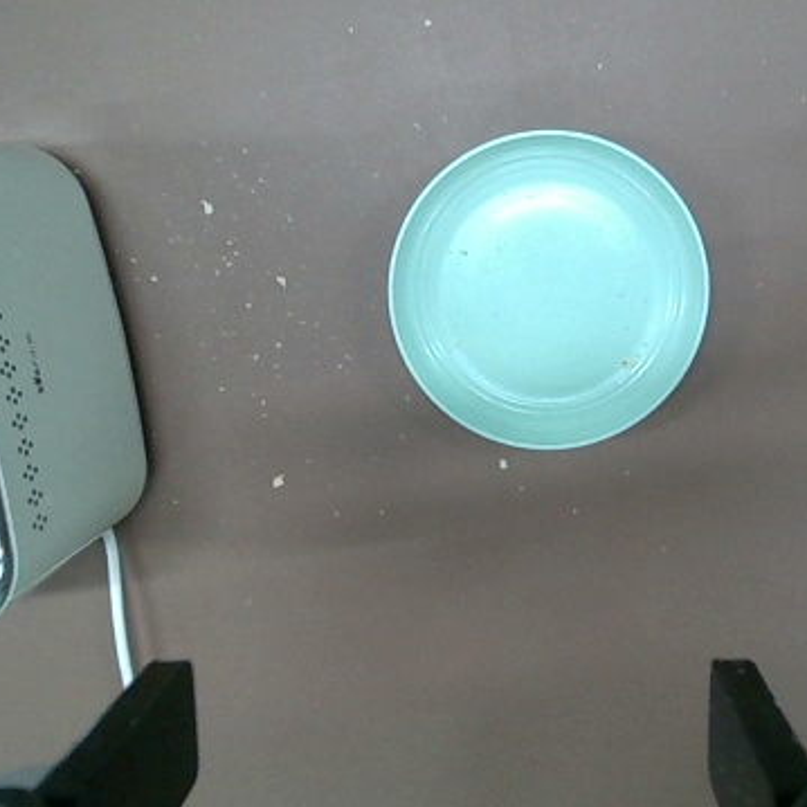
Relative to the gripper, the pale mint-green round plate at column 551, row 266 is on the right.
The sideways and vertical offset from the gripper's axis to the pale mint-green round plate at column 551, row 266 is 0.036m to the right and 0.080m up.
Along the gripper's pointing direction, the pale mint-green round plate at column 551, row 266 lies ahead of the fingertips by 0.400m.
